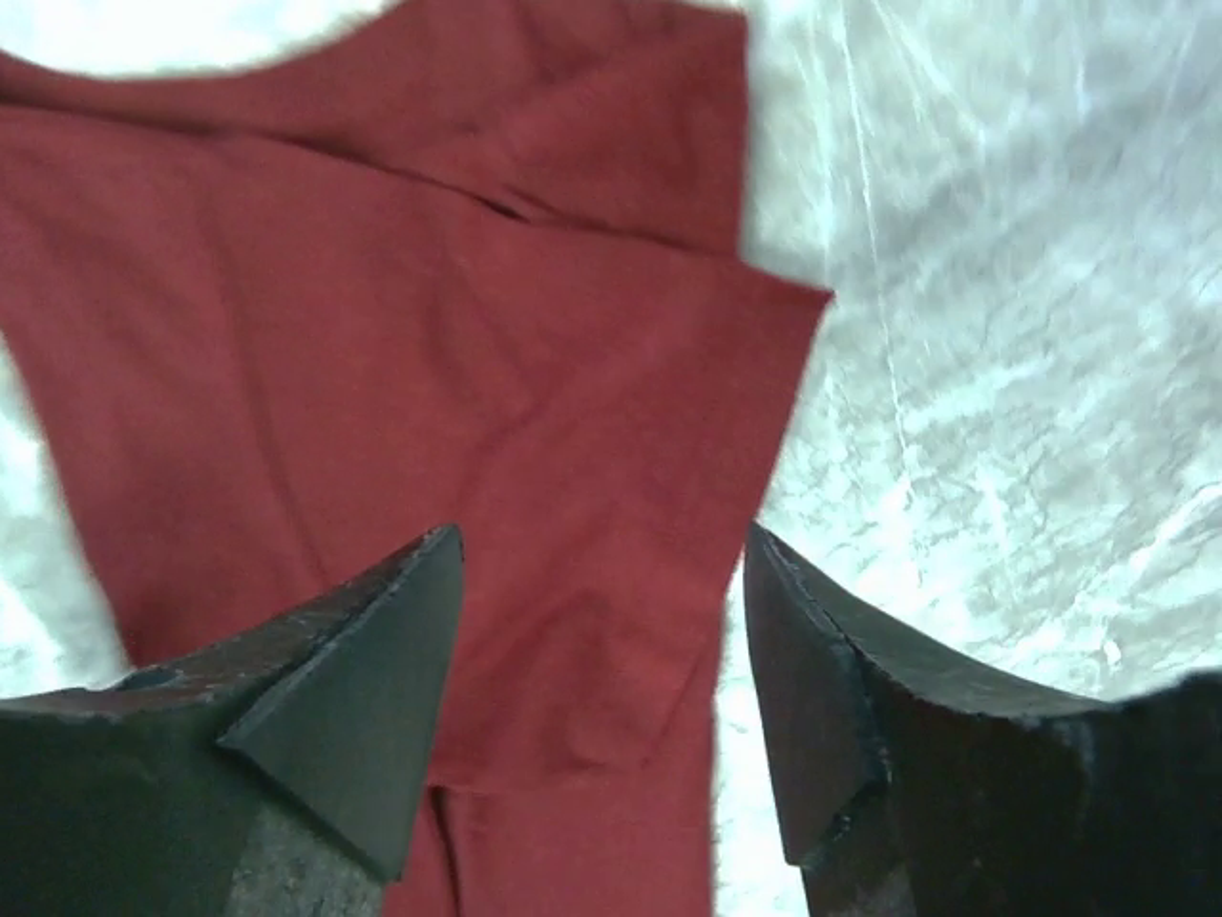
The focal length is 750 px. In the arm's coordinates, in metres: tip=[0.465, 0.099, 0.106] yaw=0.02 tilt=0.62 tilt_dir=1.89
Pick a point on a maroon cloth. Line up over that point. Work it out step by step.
Maroon cloth: pixel (396, 281)
Going straight down, the gripper lands at: (670, 433)
Gap right in the picture ≈ -0.086 m
Gap up in the picture ≈ 0.046 m
Picture right, in the arm's axes = (cos(yaw), sin(yaw)) = (cos(0.02), sin(0.02)) = (1.000, 0.020)
Picture up, in the arm's axes = (-sin(yaw), cos(yaw)) = (-0.020, 1.000)
Move = gap right * picture right + gap up * picture up = -0.086 * (1.000, 0.020) + 0.046 * (-0.020, 1.000) = (-0.087, 0.044) m
New position = tip + move = (0.465, 0.099) + (-0.087, 0.044) = (0.378, 0.143) m
Length of the move = sqrt((-0.087)^2 + 0.044^2) = 0.097 m
Already lined up (within 0.02 m)? 0.097 >= 0.02, so no
